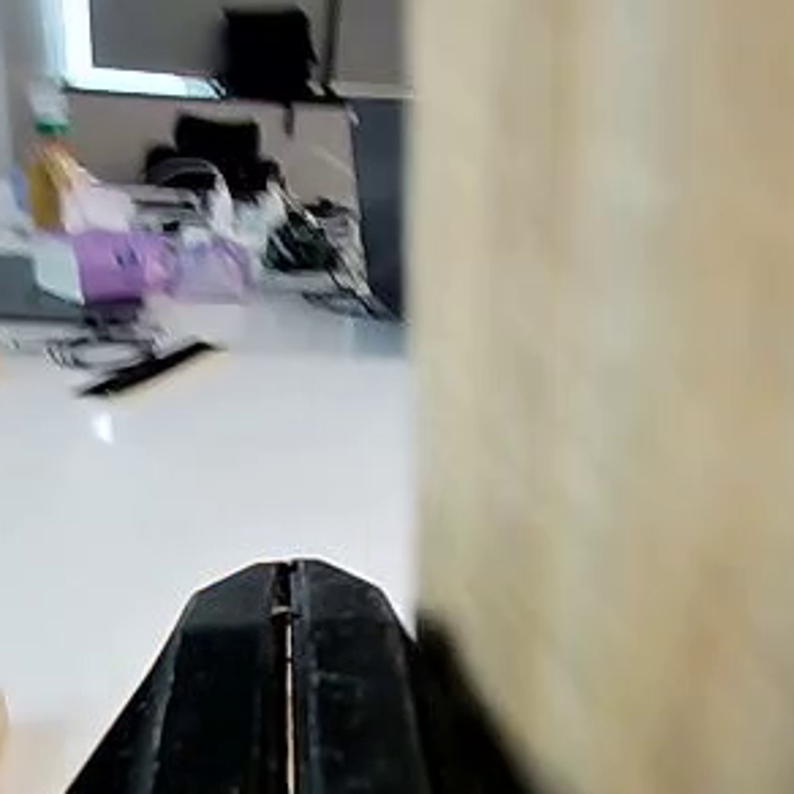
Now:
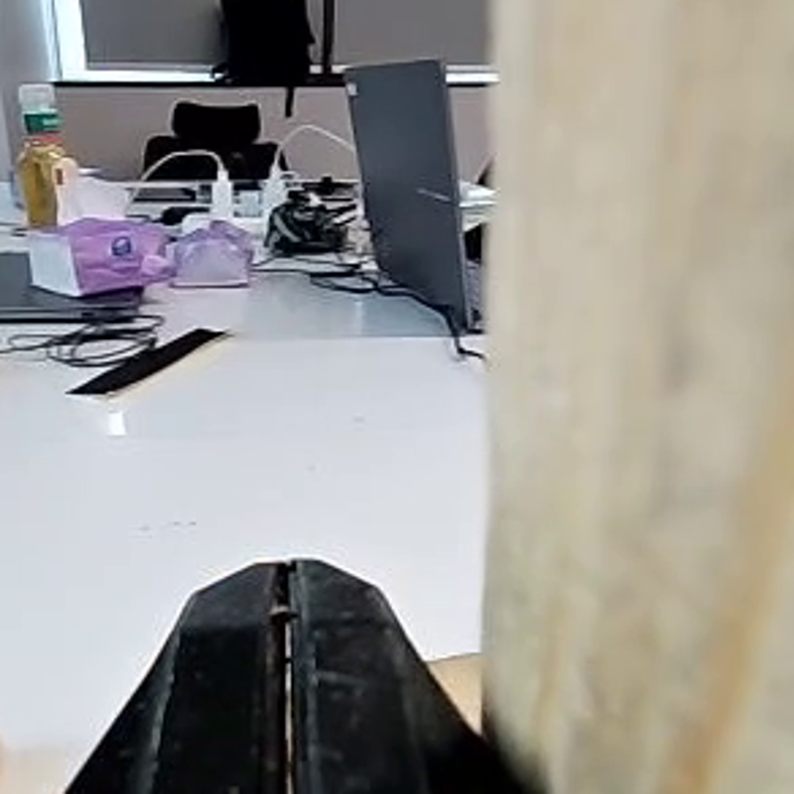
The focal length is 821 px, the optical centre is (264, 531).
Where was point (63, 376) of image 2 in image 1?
[65, 378]
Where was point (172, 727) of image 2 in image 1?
on the gripper
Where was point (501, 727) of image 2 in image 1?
on the gripper
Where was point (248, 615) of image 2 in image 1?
on the gripper
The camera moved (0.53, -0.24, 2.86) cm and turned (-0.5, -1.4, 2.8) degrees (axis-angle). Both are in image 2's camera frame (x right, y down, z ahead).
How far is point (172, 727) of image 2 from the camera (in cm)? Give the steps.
In image 1: it moves with the camera, so can't triangulate
Depth by eye ≈ 6.7 cm
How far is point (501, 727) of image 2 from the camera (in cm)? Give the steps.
In image 1: it moves with the camera, so can't triangulate
Depth by eye ≈ 6.7 cm
